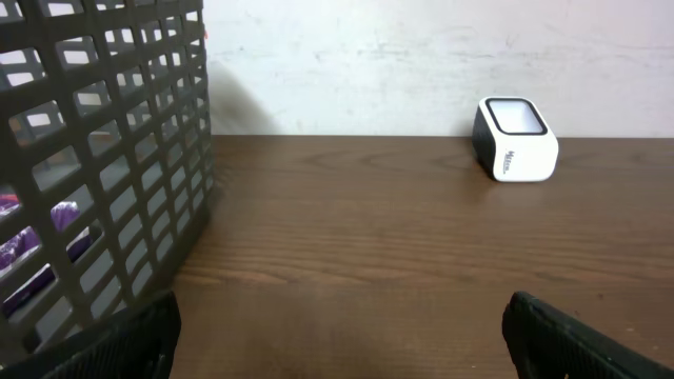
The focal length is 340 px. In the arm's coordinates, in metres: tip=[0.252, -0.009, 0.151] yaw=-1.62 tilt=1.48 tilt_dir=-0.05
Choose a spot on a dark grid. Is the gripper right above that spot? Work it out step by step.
Dark grid: at (172, 120)
Going straight down, the gripper lands: below the picture
Offset right in the picture ≈ -0.135 m
Offset up in the picture ≈ 0.204 m
Picture right, in the arm's axes = (cos(yaw), sin(yaw)) = (cos(-1.62), sin(-1.62)) = (-0.049, -0.999)
Picture up, in the arm's axes = (-sin(yaw), cos(yaw)) = (0.999, -0.049)
Move = offset right × picture right + offset up × picture up = -0.135 × (-0.049, -0.999) + 0.204 × (0.999, -0.049) = (0.210, 0.125) m
New position = tip + move = (0.252, -0.009) + (0.210, 0.125) = (0.462, 0.116) m
Length of the move = √(0.210² + 0.125²) = 0.244 m
Lined up (within 0.02 m)? 0.244 ≥ 0.02, so no
